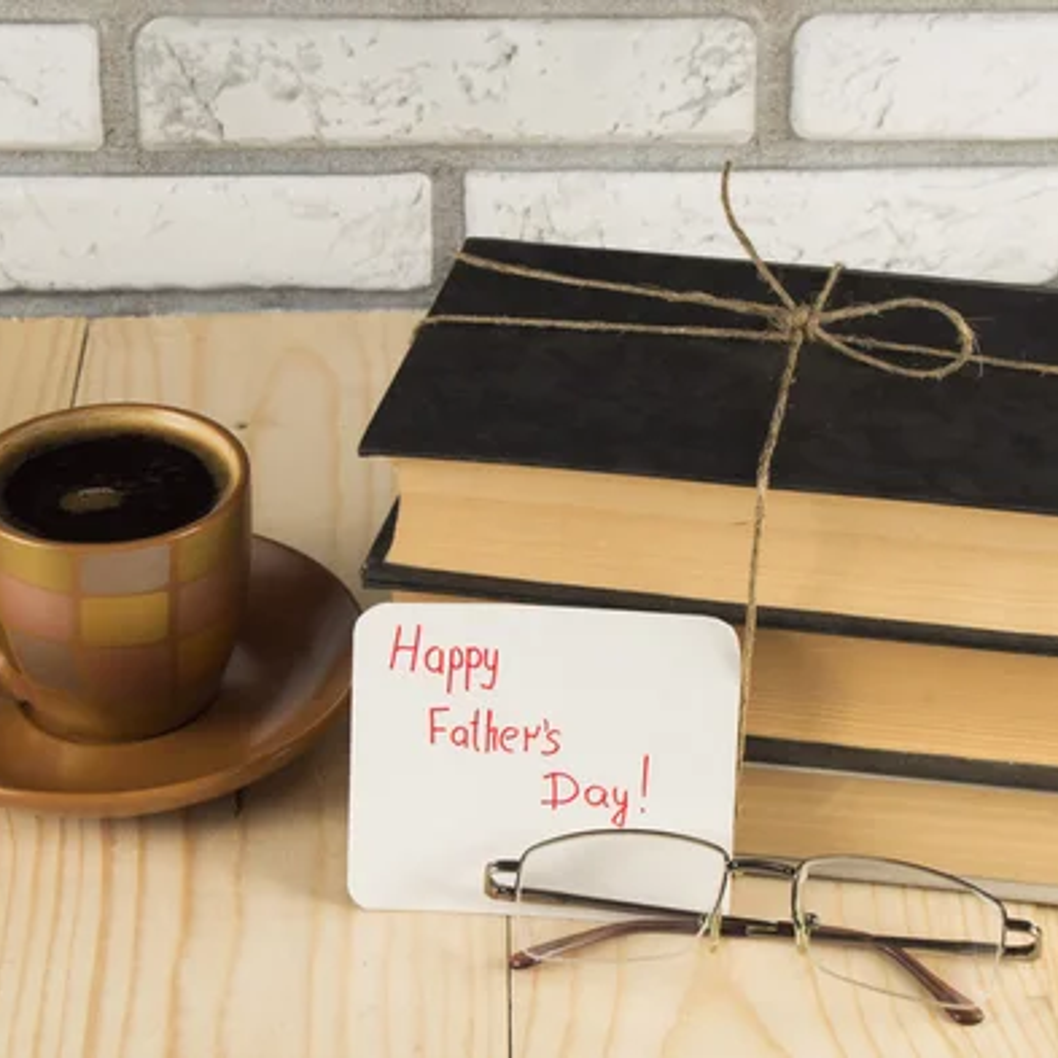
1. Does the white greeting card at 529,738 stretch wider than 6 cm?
Yes
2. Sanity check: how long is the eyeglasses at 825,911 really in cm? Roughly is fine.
14 cm
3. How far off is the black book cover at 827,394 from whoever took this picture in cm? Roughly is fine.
87 cm
